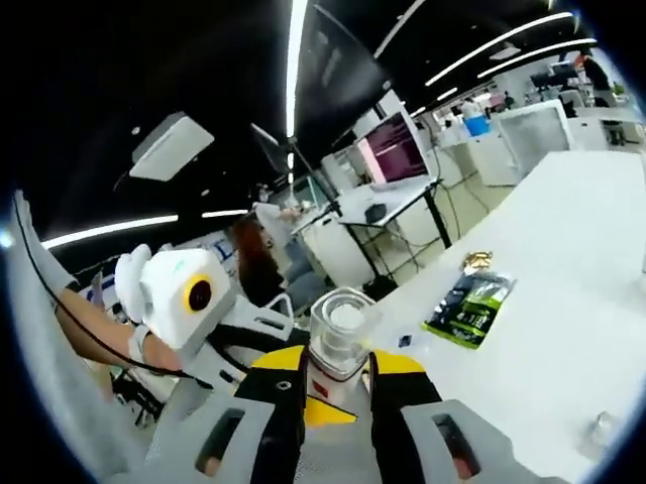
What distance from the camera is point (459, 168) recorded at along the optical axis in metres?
3.06

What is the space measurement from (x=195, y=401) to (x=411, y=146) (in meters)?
0.72

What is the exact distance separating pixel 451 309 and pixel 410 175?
487 millimetres

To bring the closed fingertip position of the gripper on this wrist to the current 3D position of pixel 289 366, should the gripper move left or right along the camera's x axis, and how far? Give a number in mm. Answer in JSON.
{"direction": "left", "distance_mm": 31}

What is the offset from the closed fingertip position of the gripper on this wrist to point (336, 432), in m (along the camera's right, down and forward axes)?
(-0.011, 0.163, 0.065)

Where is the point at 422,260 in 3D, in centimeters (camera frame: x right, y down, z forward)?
(78.4, 6.9, 185.0)

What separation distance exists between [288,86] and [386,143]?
2422 mm

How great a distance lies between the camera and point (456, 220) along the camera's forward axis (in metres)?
2.13

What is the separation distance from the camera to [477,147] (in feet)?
6.78

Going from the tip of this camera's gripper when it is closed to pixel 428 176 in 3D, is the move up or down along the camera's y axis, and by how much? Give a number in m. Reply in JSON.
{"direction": "up", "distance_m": 0.283}

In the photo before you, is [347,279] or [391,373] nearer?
[391,373]

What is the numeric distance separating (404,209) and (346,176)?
197.18 inches

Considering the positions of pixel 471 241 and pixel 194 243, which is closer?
pixel 471 241

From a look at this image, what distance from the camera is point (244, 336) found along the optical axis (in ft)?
0.47

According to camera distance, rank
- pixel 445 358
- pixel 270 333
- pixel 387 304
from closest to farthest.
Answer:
1. pixel 270 333
2. pixel 445 358
3. pixel 387 304

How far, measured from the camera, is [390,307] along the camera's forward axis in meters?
0.41

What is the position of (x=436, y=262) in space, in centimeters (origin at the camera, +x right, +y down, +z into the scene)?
(22.7, 2.2, 45.0)

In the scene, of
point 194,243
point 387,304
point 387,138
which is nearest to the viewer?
point 387,304

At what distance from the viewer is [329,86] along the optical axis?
55.3cm

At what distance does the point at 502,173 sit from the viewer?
6.466 ft

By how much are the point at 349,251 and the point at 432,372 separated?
1528 millimetres

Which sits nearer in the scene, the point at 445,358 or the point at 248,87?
the point at 445,358

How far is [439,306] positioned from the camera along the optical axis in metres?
0.33

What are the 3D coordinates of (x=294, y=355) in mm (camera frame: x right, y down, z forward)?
(-20, 48, 91)

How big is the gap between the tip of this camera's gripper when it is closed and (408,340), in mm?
222

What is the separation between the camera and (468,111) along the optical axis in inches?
115.26

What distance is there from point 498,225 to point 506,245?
9.9 cm
